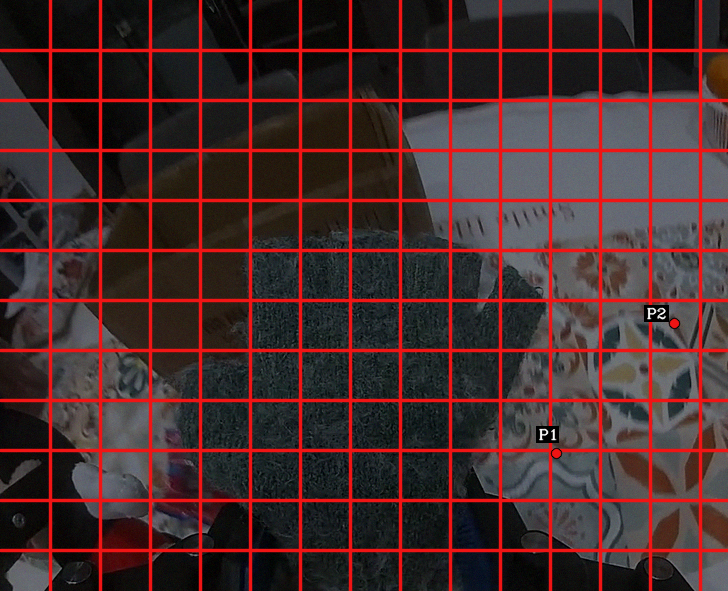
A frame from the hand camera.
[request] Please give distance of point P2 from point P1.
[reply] About 152 mm.
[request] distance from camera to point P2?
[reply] About 274 mm.
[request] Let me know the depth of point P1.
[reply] About 245 mm.
